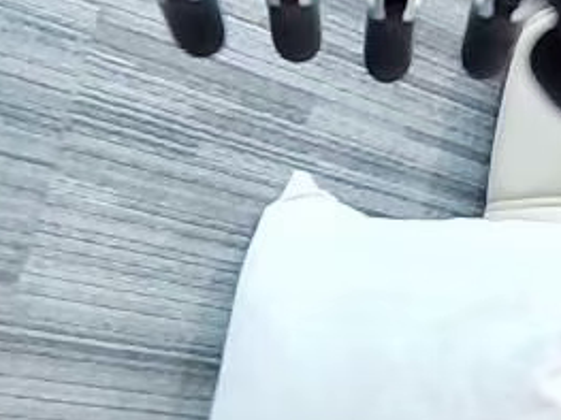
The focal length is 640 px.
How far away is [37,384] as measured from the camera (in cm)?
55.8

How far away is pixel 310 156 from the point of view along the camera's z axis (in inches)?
24.65

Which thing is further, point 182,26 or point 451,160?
point 451,160

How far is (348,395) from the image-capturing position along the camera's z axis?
0.398m

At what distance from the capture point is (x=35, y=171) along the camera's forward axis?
1.849 ft

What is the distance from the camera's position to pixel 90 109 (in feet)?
1.887

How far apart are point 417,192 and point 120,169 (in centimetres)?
28.8

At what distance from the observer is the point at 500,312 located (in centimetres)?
33.0

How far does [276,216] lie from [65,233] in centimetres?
17.3

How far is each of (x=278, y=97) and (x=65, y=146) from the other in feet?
0.622

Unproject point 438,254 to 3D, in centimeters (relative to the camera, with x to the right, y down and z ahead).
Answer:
(9.7, 2.8, 38.7)

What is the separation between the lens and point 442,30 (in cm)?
67.0

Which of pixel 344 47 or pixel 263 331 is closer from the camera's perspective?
pixel 263 331

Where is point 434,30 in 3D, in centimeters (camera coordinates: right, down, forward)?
(16.5, -19.3, 66.8)

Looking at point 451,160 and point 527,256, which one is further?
point 451,160

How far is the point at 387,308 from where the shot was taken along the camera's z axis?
0.395m

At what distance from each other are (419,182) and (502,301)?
13.27 inches

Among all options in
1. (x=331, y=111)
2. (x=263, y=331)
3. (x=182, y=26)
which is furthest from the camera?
(x=331, y=111)

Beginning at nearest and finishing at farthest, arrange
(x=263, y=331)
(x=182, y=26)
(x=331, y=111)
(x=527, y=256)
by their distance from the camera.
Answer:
(x=182, y=26) → (x=527, y=256) → (x=263, y=331) → (x=331, y=111)

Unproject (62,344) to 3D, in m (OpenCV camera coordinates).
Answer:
(-0.173, 0.109, 0.564)

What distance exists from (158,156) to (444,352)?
13.18 inches

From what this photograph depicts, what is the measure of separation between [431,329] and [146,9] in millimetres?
393

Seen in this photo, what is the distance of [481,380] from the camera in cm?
32.4
